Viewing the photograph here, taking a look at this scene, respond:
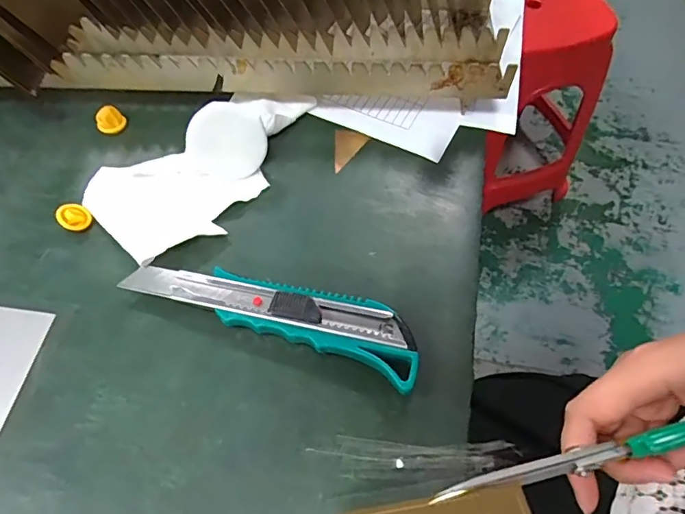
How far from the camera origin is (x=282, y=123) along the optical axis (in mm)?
377

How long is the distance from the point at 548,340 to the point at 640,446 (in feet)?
3.01

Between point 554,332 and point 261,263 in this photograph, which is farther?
point 554,332

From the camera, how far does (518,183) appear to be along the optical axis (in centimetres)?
114.7

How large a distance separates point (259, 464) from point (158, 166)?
216mm

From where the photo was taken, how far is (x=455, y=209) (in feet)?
1.13

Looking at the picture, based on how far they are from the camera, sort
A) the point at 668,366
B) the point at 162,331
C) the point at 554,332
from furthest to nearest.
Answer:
1. the point at 554,332
2. the point at 162,331
3. the point at 668,366

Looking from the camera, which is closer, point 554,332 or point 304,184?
point 304,184

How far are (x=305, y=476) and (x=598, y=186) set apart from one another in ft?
4.11

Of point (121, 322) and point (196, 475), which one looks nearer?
point (196, 475)

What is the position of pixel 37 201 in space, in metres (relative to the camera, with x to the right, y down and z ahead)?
(-0.210, -0.038, 0.343)

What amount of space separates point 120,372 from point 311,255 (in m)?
0.13

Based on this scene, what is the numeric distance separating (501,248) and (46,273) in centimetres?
105.3

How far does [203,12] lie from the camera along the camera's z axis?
357mm

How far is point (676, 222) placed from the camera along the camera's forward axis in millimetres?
1220

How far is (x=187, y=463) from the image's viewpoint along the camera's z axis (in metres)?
0.26

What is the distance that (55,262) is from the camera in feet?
1.05

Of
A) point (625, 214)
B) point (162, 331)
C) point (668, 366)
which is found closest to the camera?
point (668, 366)

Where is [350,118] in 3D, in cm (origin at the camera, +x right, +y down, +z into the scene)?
(0.6, -11.0, 39.3)

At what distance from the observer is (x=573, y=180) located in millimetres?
1294

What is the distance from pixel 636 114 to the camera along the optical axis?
138.5cm

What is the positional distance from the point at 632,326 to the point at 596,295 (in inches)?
3.79

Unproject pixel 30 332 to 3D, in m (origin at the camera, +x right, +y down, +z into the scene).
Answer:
(-0.185, 0.045, 0.295)
